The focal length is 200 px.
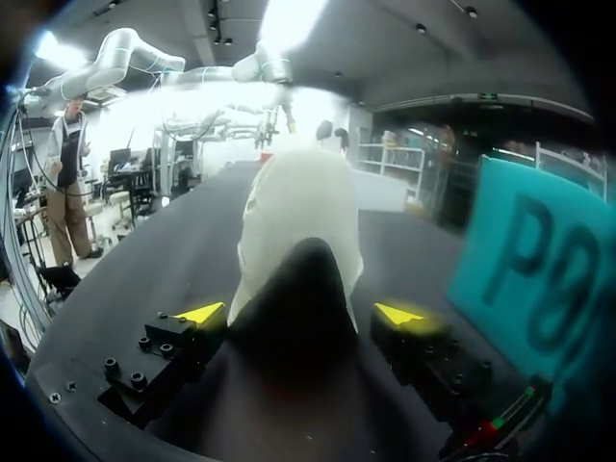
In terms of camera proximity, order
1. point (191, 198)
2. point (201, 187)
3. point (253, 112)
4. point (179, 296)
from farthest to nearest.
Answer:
point (253, 112) → point (201, 187) → point (191, 198) → point (179, 296)

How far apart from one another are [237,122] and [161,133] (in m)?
0.97

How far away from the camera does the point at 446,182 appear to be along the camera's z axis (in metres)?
2.90

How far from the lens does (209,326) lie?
0.09 metres

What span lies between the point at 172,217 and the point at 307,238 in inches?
13.95

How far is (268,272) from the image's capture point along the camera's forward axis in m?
0.10

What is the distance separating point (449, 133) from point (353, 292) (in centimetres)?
384.5

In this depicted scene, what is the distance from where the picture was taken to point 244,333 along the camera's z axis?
11.0cm

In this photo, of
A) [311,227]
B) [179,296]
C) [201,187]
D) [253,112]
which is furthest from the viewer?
[253,112]

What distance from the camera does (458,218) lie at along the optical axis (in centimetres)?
319.3

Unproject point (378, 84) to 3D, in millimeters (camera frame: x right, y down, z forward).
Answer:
(1752, -3405, 3465)

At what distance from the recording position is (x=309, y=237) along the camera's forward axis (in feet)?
0.29

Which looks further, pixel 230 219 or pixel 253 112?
pixel 253 112

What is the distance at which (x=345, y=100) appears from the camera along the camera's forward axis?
4282mm

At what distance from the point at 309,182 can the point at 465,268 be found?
185mm

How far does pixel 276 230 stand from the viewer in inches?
3.66

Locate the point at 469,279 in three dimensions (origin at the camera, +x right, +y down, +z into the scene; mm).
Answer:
(166, 46, 147)

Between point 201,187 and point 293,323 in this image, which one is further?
point 201,187

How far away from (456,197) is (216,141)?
178.93 inches

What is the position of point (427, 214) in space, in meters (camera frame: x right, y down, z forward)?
(2.274, -0.351, 3.158)

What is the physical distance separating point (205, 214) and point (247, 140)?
3.86 meters

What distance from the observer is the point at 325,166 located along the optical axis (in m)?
0.09

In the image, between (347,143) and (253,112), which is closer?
(253,112)
